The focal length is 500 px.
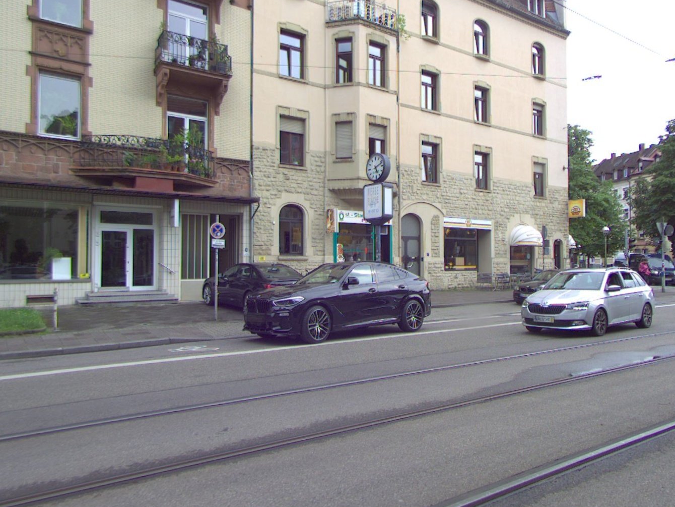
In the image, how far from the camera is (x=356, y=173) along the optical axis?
67.5ft

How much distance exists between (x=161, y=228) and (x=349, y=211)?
784 centimetres

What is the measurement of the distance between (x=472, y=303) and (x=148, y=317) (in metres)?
11.6

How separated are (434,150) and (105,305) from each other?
1682 centimetres

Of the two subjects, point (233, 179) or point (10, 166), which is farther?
point (233, 179)

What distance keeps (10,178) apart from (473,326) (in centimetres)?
1330

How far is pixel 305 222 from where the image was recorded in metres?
20.5

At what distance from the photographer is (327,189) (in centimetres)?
2096

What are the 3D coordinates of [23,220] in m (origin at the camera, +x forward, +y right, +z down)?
(19.77, -12.42, -1.26)

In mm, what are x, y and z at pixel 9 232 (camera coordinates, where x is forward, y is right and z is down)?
(19214, -12597, -757)

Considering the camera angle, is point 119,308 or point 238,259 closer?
point 119,308

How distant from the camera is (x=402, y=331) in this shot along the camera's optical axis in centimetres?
1110

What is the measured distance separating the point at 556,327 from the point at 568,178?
27431 mm

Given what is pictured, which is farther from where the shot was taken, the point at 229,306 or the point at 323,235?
the point at 323,235

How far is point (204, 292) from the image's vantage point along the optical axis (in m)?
16.7

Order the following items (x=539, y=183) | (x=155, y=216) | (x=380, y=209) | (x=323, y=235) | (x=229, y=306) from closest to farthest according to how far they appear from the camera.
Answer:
(x=229, y=306), (x=380, y=209), (x=155, y=216), (x=323, y=235), (x=539, y=183)

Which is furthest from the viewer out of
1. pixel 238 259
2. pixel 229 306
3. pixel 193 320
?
pixel 238 259

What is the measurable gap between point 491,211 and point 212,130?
1573 centimetres

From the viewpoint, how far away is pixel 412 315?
476 inches

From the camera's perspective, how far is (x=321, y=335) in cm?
1052

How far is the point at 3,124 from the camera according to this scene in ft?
48.6

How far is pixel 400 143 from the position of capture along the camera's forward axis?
76.7 ft

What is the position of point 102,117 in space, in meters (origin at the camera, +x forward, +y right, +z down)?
(16.33, -7.71, -4.28)
